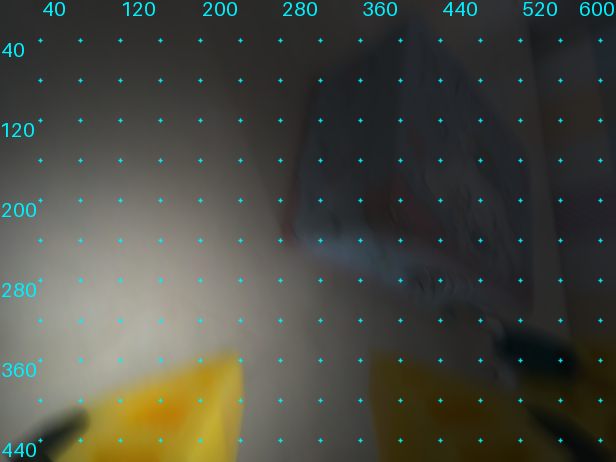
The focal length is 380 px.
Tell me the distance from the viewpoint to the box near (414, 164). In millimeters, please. 177
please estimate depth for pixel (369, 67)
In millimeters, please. 206
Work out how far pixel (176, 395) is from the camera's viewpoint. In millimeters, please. 72
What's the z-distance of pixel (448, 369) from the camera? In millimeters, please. 314
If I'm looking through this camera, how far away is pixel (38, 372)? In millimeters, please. 131
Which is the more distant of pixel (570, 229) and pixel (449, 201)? pixel (570, 229)
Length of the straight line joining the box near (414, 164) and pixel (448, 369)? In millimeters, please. 212
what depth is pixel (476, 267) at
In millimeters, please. 206
